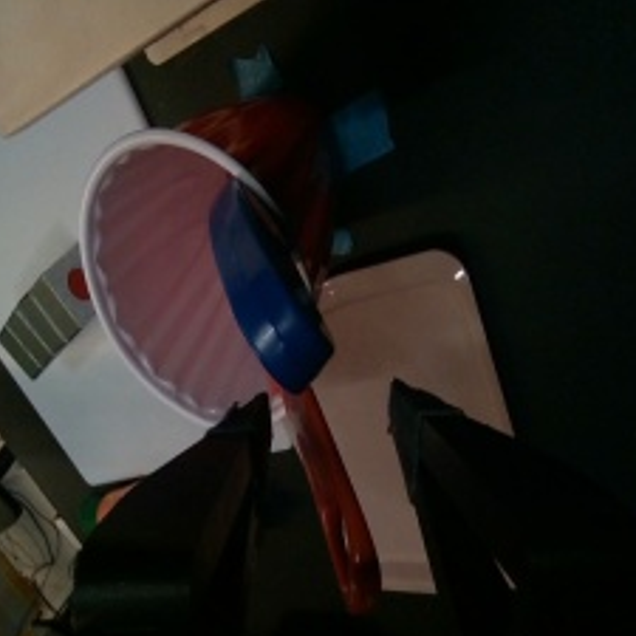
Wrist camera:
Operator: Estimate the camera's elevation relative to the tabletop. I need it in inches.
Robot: 8.8in.
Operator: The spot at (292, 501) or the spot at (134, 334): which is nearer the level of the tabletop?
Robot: The spot at (292, 501).
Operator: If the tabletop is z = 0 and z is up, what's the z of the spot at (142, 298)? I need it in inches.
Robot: 3.2in.
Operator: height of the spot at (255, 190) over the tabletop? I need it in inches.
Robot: 4.1in.
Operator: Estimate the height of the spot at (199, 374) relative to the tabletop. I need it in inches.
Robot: 3.3in.
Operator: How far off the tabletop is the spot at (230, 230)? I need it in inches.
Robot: 4.9in.
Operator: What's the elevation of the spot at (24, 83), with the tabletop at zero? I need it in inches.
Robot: 3.8in.
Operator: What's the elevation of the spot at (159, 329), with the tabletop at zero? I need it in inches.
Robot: 3.2in.
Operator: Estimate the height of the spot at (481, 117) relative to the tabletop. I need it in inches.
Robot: 0.0in.
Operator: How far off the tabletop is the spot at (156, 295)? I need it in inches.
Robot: 3.0in.
